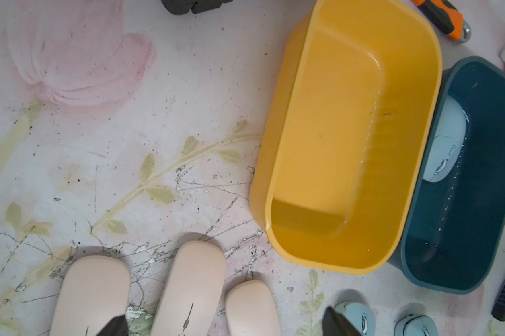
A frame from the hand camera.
Prompt: Measuring x from the photo's centre, increasing to the left, is the blue mouse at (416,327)'s horizontal error negative or positive?
Response: Negative

Prompt: Suppose the blue mouse stays put and the gripper edges right from the camera's view. Does the gap between them shrink?
Response: Yes

